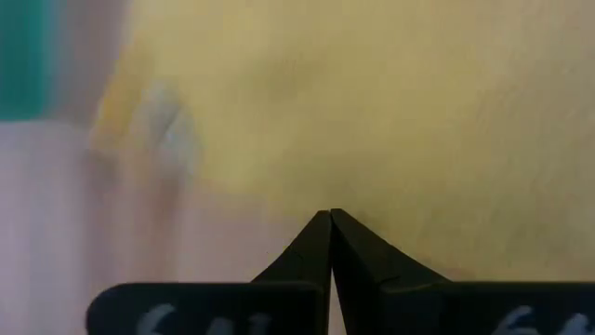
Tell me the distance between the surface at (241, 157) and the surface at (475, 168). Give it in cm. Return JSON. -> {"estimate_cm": 9.0}
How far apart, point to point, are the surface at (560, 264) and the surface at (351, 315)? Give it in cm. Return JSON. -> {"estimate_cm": 7.3}
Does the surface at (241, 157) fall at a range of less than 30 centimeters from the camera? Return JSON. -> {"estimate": true}
